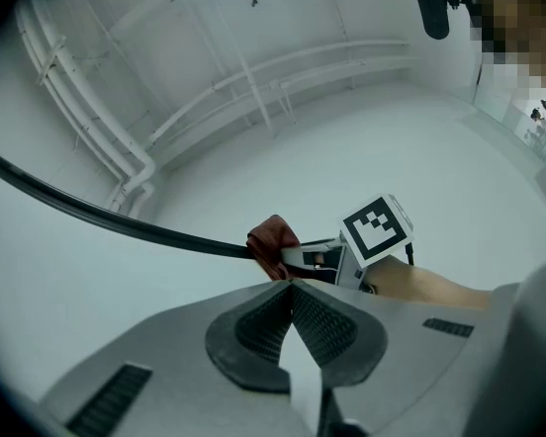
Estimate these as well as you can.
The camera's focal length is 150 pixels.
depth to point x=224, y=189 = 116.8 cm.
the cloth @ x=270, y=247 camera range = 24.9 cm.
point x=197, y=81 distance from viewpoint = 118.3 cm.
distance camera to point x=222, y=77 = 121.3 cm.
